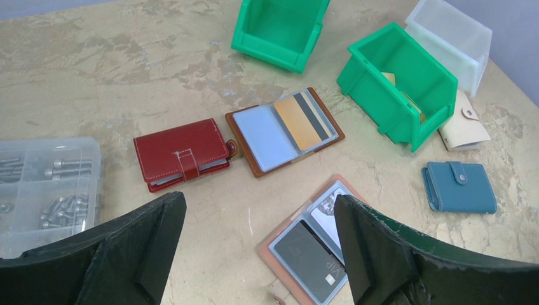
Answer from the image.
**Question:** Relative to the red wallet, is the black credit card on the left or the right in the image?
**Answer:** Right.

**Question:** On screen, is the black credit card positioned down or up compared with the red wallet?
**Answer:** Down.

**Question:** Does forward motion of 0.3 metres put the gripper's fingertips on the near side of the point level with the red wallet? (yes/no)
**Answer:** No.

